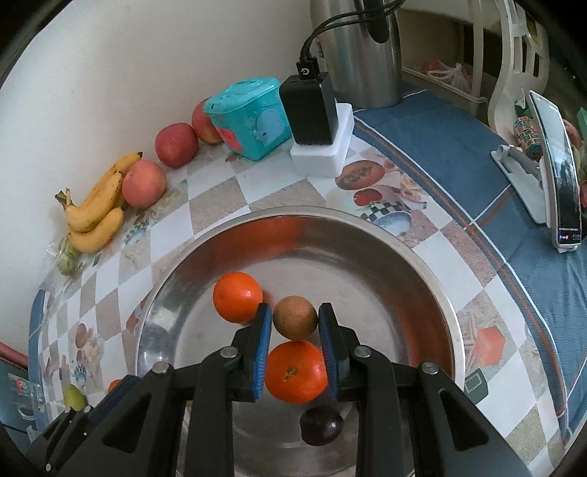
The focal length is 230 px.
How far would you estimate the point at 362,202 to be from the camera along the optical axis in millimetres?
190

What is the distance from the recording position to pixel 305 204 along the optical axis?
20.7 centimetres

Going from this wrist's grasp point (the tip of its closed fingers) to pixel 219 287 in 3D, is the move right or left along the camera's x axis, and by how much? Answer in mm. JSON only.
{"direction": "left", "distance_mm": 51}

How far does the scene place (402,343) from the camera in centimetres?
12.5

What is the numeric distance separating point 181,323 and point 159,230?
13.7 cm

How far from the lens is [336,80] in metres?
0.26

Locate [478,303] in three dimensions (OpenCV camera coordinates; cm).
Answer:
(13.7, 3.8, 12.1)

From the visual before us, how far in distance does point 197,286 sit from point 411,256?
165mm

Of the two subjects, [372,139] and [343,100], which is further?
[343,100]

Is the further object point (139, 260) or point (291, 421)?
point (139, 260)

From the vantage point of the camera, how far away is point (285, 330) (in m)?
0.12

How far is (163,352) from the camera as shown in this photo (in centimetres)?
15.6

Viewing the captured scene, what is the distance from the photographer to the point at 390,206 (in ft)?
0.59

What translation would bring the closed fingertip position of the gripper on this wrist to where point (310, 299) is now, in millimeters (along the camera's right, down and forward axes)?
(12, -2, 32)

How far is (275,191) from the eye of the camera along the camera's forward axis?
0.23 meters

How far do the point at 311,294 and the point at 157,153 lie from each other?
319 mm

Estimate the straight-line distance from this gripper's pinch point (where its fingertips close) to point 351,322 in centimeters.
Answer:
4.4

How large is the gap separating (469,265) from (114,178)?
45.2cm

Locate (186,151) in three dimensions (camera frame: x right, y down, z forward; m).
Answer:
(-0.163, -0.156, 0.295)

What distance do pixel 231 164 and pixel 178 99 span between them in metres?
0.20

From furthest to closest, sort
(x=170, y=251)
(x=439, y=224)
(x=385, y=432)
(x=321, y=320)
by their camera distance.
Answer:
(x=170, y=251), (x=439, y=224), (x=321, y=320), (x=385, y=432)

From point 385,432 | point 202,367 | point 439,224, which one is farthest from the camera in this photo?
point 439,224

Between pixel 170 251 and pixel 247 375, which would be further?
pixel 170 251

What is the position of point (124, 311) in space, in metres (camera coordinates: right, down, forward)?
(-0.195, 0.069, 0.203)

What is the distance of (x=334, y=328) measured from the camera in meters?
0.09

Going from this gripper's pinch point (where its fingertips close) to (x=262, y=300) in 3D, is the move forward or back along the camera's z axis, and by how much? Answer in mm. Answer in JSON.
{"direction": "forward", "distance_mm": 26}

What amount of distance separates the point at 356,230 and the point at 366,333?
0.07 meters
